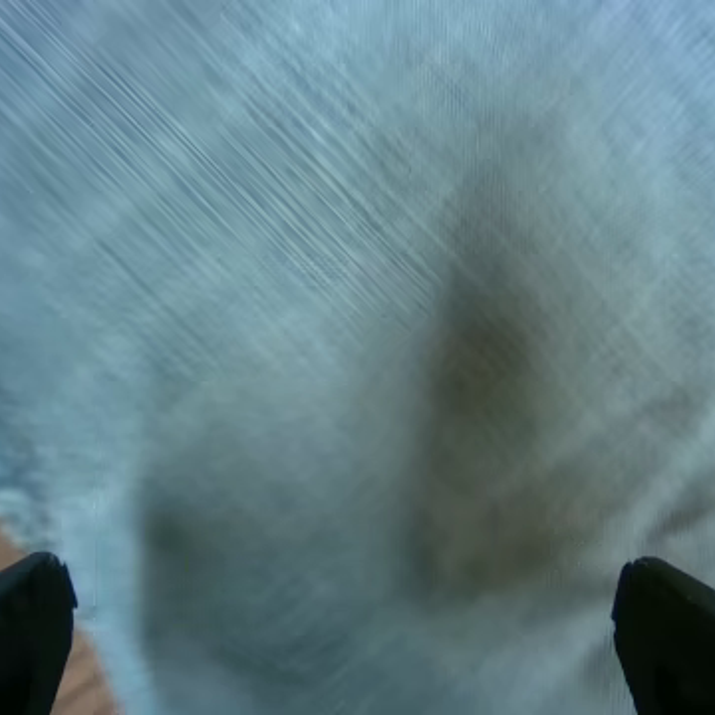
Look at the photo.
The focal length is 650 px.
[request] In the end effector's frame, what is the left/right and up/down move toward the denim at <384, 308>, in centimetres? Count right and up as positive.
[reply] 0.9, 2.1
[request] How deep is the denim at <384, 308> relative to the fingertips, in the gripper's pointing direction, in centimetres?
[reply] 6.1
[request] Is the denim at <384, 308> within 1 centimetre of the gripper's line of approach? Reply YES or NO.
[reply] NO
